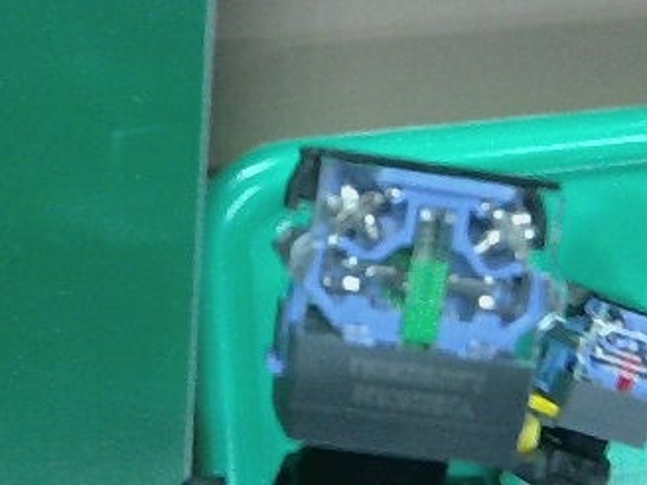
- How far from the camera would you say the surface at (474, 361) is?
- 13.1 cm
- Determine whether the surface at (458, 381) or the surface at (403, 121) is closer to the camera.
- the surface at (458, 381)
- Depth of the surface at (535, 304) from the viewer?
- 13.2 cm
